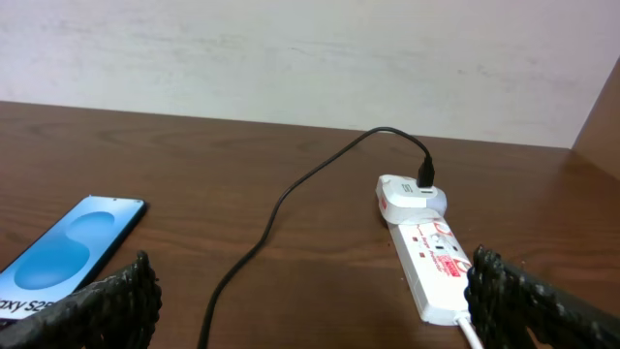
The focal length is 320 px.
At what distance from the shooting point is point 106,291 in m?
0.073

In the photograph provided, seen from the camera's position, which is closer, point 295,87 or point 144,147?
point 144,147

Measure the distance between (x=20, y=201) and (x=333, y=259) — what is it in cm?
38.1

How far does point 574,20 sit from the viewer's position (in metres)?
0.526

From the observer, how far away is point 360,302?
285 millimetres

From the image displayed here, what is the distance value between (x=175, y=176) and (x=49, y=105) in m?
0.416

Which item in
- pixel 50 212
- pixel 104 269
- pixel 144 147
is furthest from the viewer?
pixel 144 147

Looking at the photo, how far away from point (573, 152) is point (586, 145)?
22 millimetres

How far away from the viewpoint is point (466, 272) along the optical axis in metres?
0.286

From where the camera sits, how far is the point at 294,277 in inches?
11.98

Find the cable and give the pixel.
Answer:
[279, 203]

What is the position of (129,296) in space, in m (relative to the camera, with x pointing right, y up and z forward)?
(-0.045, -0.031, 0.078)

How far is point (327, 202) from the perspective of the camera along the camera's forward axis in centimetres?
41.5

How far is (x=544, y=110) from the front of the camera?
607 mm

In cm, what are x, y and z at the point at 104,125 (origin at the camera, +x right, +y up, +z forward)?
(-37.3, 8.7, 57.3)

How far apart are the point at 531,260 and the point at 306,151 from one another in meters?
0.338

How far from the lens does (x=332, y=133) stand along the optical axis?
60.6cm

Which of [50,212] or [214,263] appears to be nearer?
[214,263]
